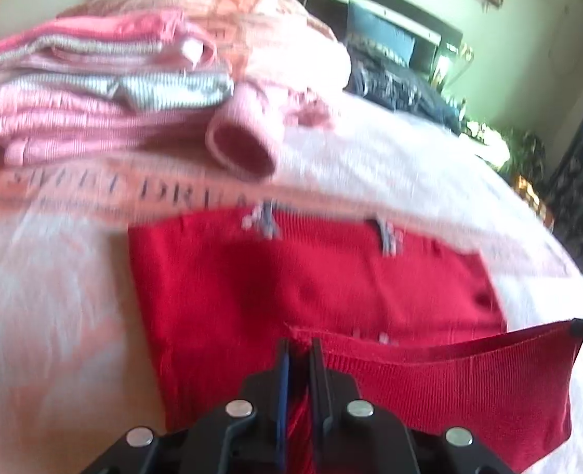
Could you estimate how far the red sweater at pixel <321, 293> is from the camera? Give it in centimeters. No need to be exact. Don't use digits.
Thirty-one centimetres.

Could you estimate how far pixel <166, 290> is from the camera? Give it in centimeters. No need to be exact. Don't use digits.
Twenty-seven centimetres.

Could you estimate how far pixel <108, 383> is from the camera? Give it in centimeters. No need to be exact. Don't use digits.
Nineteen centimetres.

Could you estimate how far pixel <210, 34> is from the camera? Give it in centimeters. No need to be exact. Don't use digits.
Sixty-three centimetres.

